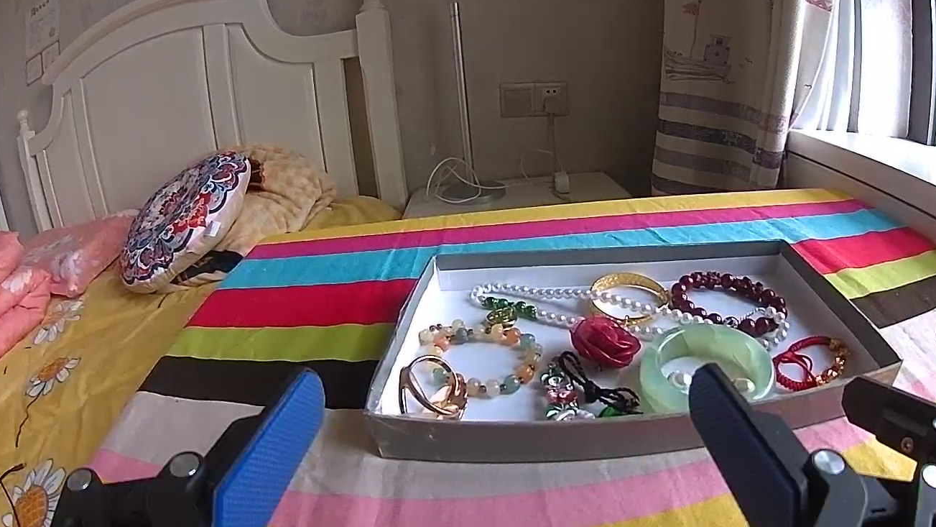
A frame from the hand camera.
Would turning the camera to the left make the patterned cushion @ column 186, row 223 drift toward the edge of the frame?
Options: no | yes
no
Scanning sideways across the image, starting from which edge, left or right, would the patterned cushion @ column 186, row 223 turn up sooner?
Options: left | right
left
